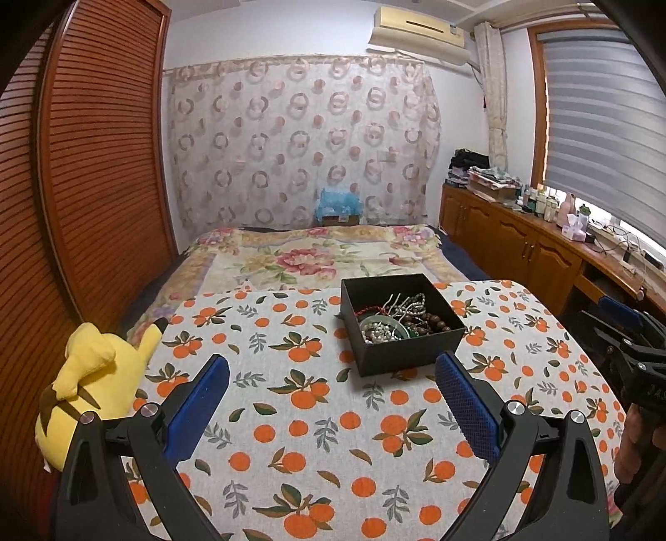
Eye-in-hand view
Distance of the point at (312, 67) from the lens?
Answer:
1.50 m
depth of the point at (352, 196)
Answer:
2.08 m
From where the camera sits, does the point at (363, 445) lie nearer than the point at (515, 216)? Reply YES or NO.
Answer:
YES
Less than 1.5 m between the lens and the point at (321, 174)? Reply YES or NO.
Answer:
NO
How far does the camera sit from the point at (505, 156)?
Answer:
1.61 m
Tell me the distance between the camera and the point at (264, 279).
Answer:
1.03 m
